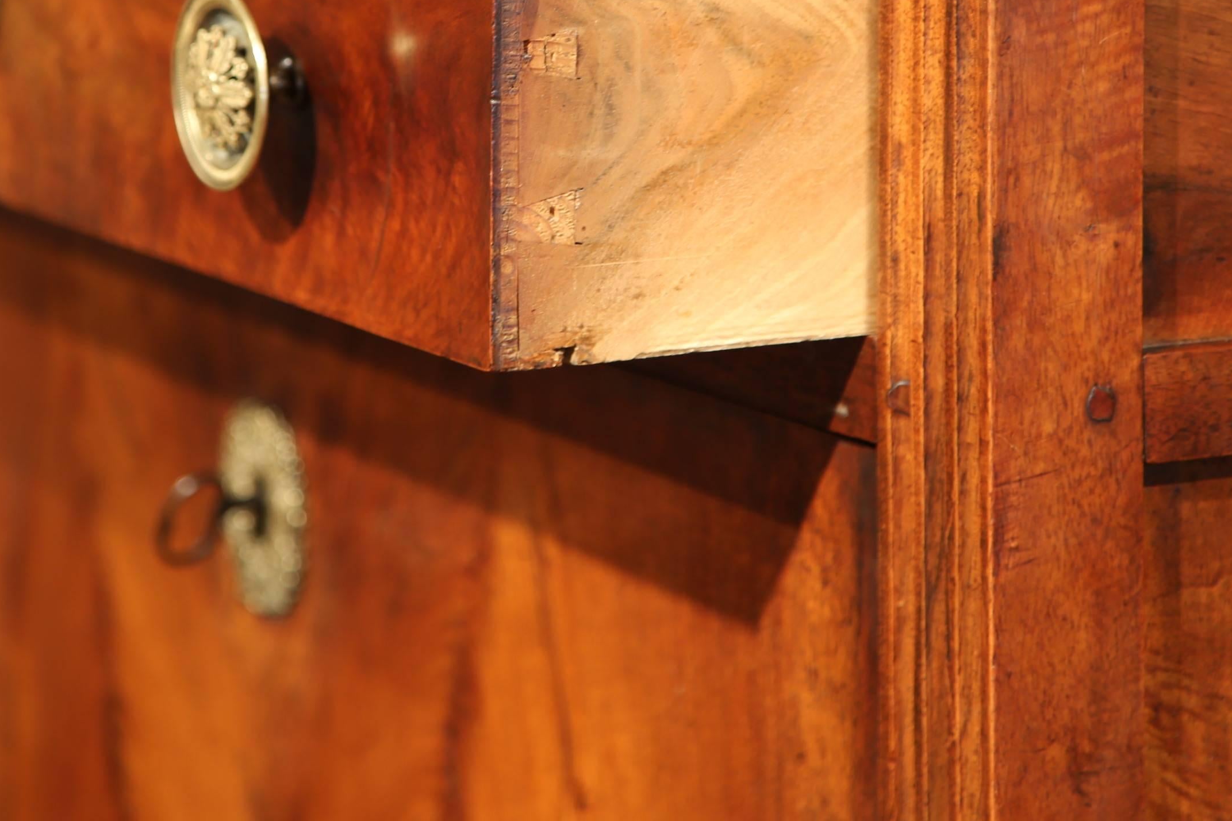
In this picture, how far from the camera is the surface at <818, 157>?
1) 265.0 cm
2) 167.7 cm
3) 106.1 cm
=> 3) 106.1 cm
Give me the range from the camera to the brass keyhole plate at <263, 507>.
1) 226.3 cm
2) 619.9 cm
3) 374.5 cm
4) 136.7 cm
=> 4) 136.7 cm
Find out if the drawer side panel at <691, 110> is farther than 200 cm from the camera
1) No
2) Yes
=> 1) No
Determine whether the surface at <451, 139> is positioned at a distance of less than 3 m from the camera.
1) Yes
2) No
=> 1) Yes
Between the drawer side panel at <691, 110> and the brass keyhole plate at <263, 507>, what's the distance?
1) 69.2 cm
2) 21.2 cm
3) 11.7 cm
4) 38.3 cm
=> 4) 38.3 cm
